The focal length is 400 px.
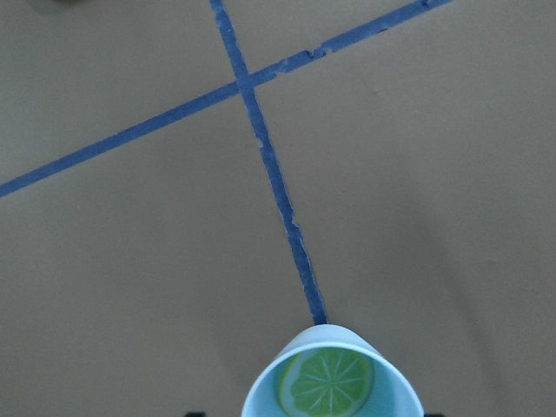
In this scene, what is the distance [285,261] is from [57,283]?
17.5 cm

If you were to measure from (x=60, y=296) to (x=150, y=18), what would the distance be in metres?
0.219

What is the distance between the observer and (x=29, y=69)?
0.325 m

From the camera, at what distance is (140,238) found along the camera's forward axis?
28.7 cm

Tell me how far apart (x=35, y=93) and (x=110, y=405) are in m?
0.246

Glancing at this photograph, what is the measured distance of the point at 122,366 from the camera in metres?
0.281

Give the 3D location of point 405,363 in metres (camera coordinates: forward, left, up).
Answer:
(0.239, -0.075, -0.093)

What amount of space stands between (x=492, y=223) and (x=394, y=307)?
0.246 feet

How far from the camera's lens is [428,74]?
25.2cm

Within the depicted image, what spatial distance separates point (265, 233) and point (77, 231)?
0.476ft

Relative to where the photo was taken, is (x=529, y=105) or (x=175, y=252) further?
(x=175, y=252)

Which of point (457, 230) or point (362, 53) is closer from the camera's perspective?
point (457, 230)

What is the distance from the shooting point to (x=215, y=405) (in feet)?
0.864

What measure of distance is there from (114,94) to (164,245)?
123mm

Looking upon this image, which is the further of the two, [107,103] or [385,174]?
[107,103]

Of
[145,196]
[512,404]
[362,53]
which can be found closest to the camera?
[512,404]

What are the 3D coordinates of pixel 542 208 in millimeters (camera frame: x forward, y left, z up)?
(230, -151, 0)

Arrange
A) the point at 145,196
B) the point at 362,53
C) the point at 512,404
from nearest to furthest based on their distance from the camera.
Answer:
the point at 512,404, the point at 362,53, the point at 145,196

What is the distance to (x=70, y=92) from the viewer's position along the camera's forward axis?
1.026 feet

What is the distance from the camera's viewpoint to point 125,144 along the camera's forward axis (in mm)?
297

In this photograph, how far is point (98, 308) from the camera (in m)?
0.290

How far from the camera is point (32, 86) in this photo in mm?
322

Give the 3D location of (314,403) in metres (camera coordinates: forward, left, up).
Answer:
(0.241, -0.021, -0.118)
